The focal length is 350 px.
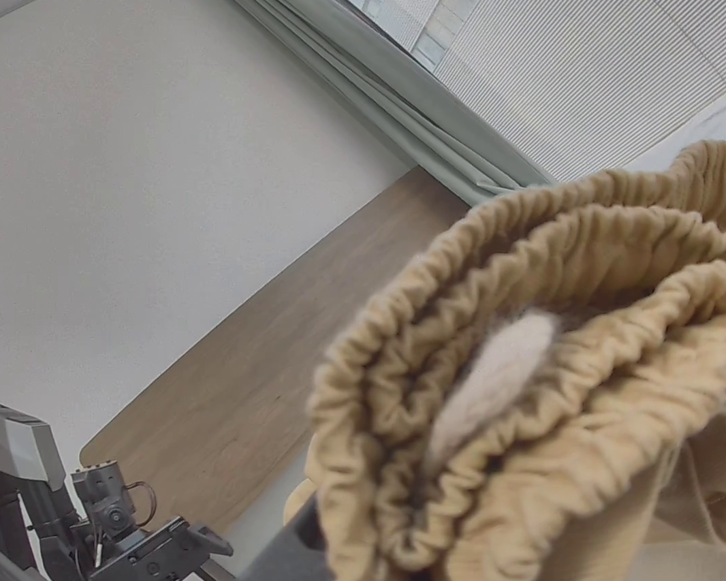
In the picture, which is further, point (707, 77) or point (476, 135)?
point (476, 135)

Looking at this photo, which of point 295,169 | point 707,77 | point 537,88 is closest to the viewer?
point 707,77

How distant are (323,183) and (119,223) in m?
0.693

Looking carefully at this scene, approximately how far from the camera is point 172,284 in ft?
3.262

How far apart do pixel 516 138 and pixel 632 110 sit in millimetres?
435

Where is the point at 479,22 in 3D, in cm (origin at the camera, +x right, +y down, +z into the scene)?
(37.2, -90.7, 93.6)

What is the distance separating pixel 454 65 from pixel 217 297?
3.741 ft

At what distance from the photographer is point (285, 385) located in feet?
3.134

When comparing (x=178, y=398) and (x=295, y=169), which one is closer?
(x=178, y=398)

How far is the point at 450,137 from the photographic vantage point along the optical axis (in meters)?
1.128

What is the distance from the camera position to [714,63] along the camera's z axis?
0.517m

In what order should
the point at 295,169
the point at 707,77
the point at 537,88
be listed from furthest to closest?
1. the point at 295,169
2. the point at 537,88
3. the point at 707,77

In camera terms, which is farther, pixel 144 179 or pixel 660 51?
pixel 144 179

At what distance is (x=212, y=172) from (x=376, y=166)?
612mm

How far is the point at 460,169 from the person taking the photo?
1.154 meters

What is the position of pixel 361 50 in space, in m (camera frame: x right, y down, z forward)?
(-0.034, -0.868, 1.114)

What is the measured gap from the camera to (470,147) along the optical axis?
1114mm

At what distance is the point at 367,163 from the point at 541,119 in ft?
2.228

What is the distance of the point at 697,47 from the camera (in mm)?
528

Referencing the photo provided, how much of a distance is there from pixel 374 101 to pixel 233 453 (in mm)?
1218

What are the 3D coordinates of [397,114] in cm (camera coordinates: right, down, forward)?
(11.1, -63.3, 117.2)

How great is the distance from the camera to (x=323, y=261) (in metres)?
1.107

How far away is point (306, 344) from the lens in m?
1.006
